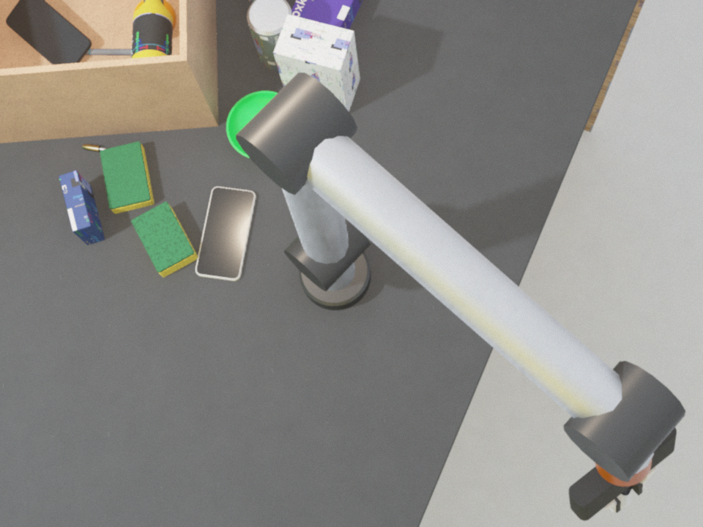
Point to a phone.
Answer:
(225, 233)

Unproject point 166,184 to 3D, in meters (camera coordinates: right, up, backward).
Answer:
(-0.282, 0.120, -1.543)

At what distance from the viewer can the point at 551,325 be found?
3.106 ft

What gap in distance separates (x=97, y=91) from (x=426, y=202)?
0.501 meters

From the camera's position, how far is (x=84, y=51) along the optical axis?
5.205ft

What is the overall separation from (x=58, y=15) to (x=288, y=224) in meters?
0.504

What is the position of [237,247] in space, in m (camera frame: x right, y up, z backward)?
(-0.169, 0.024, -1.500)

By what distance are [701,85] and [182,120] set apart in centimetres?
138.0

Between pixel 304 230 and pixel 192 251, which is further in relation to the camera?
pixel 192 251

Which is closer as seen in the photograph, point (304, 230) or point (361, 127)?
point (304, 230)

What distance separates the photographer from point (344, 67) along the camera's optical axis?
1430 millimetres

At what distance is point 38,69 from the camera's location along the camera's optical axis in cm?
136.3

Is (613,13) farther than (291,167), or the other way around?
(613,13)

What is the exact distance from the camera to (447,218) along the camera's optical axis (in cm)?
149.9

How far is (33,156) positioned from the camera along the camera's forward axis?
1570 millimetres

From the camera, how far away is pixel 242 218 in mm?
1511

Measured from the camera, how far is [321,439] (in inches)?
56.02

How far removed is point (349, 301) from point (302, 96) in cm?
55.8

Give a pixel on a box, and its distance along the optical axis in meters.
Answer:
(319, 55), 1.415 meters
